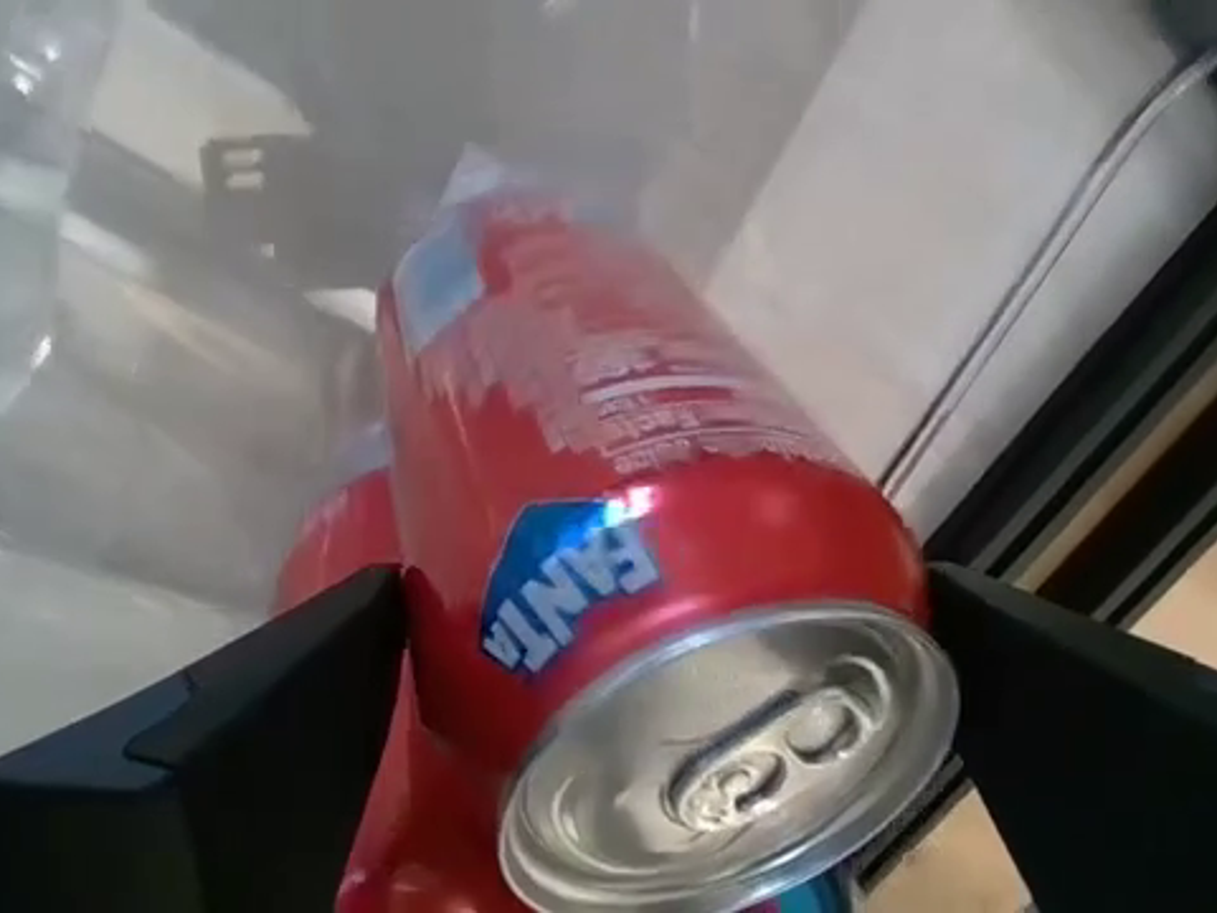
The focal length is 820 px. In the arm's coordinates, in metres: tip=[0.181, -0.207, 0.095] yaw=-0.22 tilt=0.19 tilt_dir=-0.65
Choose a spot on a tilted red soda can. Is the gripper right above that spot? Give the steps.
Tilted red soda can: pixel (630, 511)
Spot straight below the gripper: (673, 596)
Error right in the picture ≈ -0.010 m
Error up in the picture ≈ 0.023 m
Picture right, in the arm's axes = (cos(yaw), sin(yaw)) = (cos(-0.22), sin(-0.22)) = (0.976, -0.218)
Picture up, in the arm's axes = (-sin(yaw), cos(yaw)) = (0.218, 0.976)
Move = error right × picture right + error up × picture up = -0.010 × (0.976, -0.218) + 0.023 × (0.218, 0.976) = (-0.005, 0.025) m
Goal = tip + move = (0.181, -0.207) + (-0.005, 0.025) = (0.176, -0.182) m
Distance to move = √((-0.005)² + 0.025²) = 0.025 m
Lined up (within 0.02 m)? 0.025 ≥ 0.02, so no
